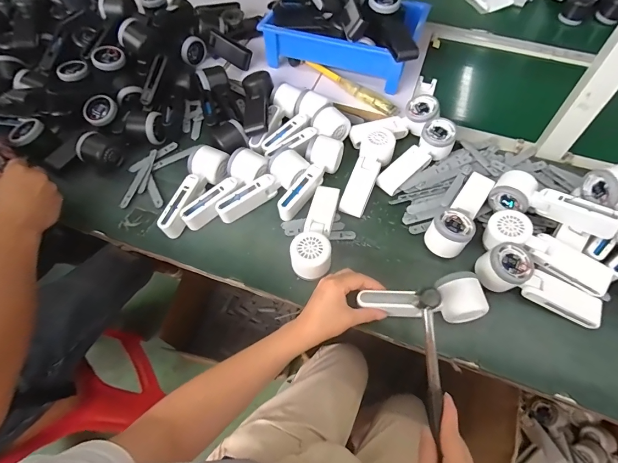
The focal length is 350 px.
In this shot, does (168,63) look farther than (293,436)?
Yes

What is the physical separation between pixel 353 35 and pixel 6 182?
60.3cm

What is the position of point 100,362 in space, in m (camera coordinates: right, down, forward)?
(-0.641, 0.406, 1.095)

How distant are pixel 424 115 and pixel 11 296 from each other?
2.233 feet

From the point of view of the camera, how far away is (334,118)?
0.636 meters

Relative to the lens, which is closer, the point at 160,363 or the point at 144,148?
the point at 144,148

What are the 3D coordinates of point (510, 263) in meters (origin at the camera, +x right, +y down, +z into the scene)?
(0.275, 0.043, 0.470)

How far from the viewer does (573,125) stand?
55.5 centimetres

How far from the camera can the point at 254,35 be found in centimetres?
84.5

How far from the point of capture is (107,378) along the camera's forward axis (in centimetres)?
110.2

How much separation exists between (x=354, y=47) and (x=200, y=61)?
339 mm

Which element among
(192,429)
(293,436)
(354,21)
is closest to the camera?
(192,429)

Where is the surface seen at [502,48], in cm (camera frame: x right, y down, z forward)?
(47.8, -45.1, 84.8)

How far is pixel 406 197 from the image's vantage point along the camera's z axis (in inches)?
23.08

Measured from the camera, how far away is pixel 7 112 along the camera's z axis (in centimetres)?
67.0

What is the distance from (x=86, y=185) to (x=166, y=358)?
0.714 meters

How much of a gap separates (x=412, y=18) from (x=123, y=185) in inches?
26.21

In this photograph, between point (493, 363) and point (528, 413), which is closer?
point (493, 363)

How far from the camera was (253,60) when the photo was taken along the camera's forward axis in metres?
0.819

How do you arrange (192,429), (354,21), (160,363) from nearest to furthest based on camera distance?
(192,429)
(354,21)
(160,363)

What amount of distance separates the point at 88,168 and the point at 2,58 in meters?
0.309

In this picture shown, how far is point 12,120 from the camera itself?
0.662 metres

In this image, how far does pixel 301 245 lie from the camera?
497 millimetres
